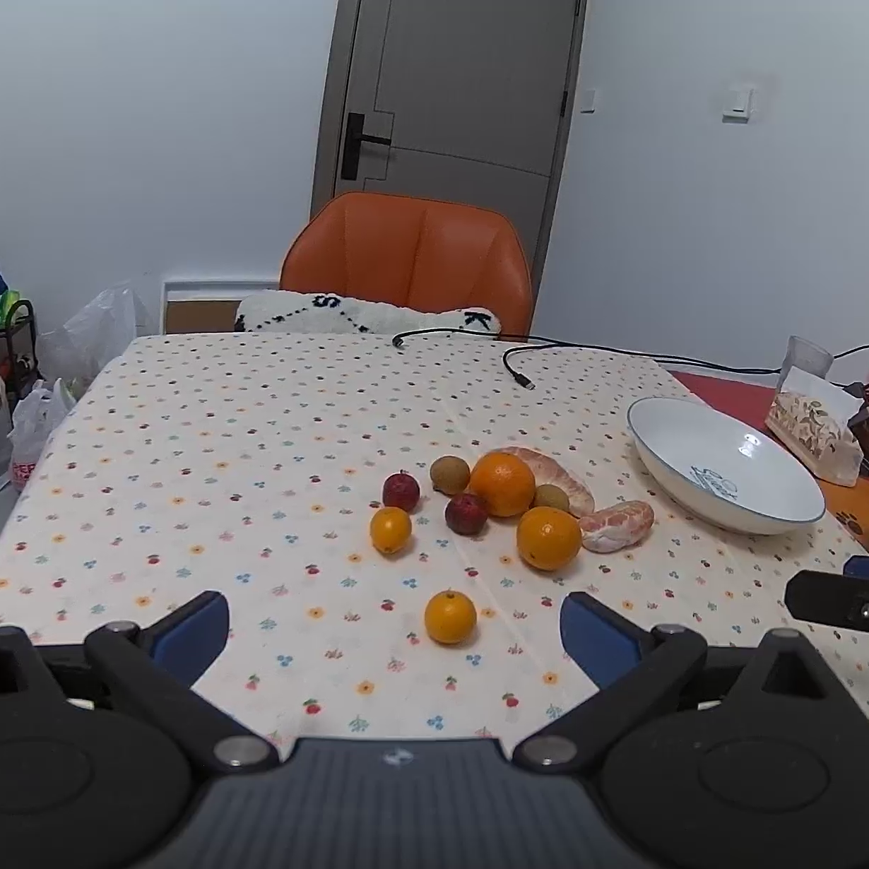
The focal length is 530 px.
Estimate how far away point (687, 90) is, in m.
0.993
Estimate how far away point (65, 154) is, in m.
1.244
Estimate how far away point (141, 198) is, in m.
1.417
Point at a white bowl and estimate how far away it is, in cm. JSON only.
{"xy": [729, 473], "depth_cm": 43.5}
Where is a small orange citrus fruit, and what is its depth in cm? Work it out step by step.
Position in the image: (451, 613)
Edges: (424, 617), (476, 617)
Span in the image = 476 - 424 = 52 px
Physical span ~ 2.5 cm
Distance from the camera = focal length * physical span / span in the image = 530 * 2.5 / 52 = 25.5 cm
